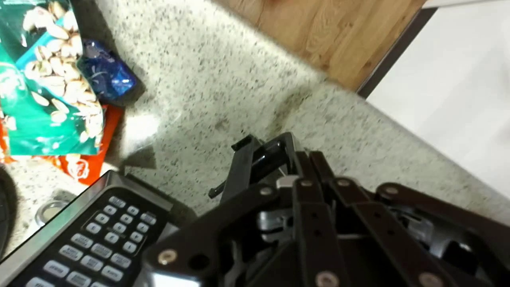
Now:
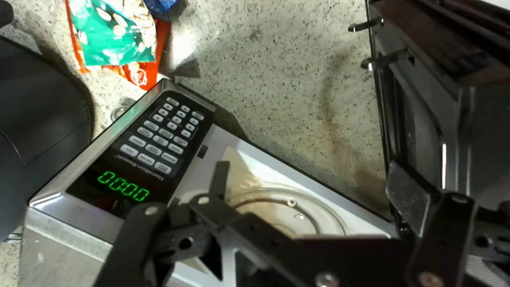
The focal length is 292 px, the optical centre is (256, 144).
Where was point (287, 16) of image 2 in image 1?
[257, 106]
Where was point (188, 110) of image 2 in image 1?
[136, 212]
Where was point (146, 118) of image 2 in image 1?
[77, 230]
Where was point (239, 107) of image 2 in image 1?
[200, 202]
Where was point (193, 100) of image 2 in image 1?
[145, 198]
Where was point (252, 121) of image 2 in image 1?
hidden
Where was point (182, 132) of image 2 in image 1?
[125, 246]
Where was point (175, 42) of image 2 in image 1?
[128, 128]
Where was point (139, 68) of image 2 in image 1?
[80, 159]
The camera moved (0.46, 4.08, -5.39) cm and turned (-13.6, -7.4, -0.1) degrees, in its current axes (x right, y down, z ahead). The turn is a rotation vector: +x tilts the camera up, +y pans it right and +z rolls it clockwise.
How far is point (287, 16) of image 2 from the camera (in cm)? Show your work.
Same point in image 1: (257, 106)
Lens distortion: small
With the camera's turn undone = (257, 106) rotated by (13.6, 7.4, 0.1) degrees = (297, 31)
Shift in y = 31 - 16 = 15 px
Pixels from centre = 31 - 144 = -113 px
Depth = (focal length * move down - pixels from centre * move ahead) / shift = (292 * 4.08 - (-113) * (-5.39)) / 15 = (1191.36 - 609.07) / 15 = 582.29 / 15 = 38.8 cm
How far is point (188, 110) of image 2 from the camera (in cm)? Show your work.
Same point in image 1: (136, 212)
Lens distortion: small
With the camera's turn undone = (136, 212) rotated by (13.6, 7.4, 0.1) degrees = (181, 140)
Shift in y = 140 - 110 = 30 px
Pixels from centre = 140 - 144 = -4 px
Depth = (focal length * move down - pixels from centre * move ahead) / shift = (292 * 4.08 - (-4) * (-5.39)) / 30 = (1191.36 - 21.56) / 30 = 1169.8 / 30 = 39.0 cm
